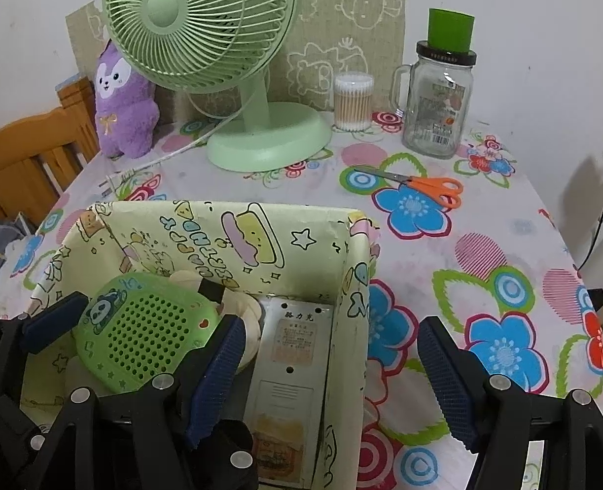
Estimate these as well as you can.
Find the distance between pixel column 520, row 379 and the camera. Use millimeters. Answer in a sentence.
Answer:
The range from the camera to pixel column 520, row 379 is 164 mm.
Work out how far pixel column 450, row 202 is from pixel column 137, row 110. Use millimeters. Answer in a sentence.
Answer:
The straight-line distance between pixel column 450, row 202 and pixel column 137, row 110 is 452 mm.
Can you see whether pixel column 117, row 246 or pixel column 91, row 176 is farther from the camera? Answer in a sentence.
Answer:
Of pixel column 117, row 246 and pixel column 91, row 176, the more distant from the viewpoint is pixel column 91, row 176.
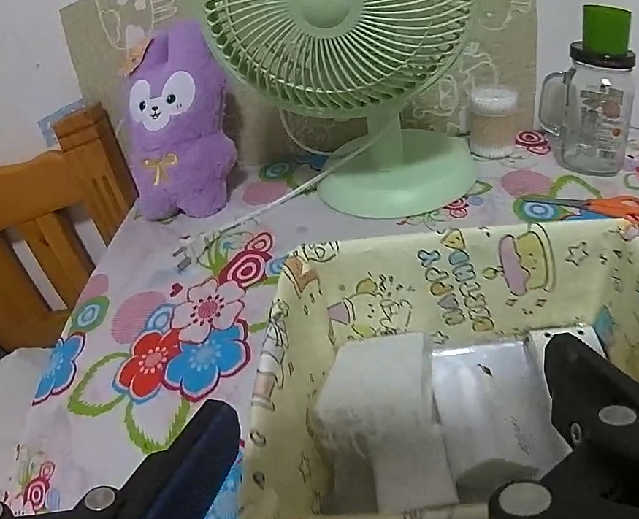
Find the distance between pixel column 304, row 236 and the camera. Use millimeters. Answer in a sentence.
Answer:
The range from the camera to pixel column 304, row 236 is 433 mm.
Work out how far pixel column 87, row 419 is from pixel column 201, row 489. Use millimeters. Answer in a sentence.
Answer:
The straight-line distance between pixel column 87, row 419 and pixel column 201, row 489 is 282 mm.
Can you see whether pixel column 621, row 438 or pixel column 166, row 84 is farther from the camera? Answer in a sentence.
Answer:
Of pixel column 621, row 438 and pixel column 166, row 84, the more distant from the viewpoint is pixel column 166, row 84.
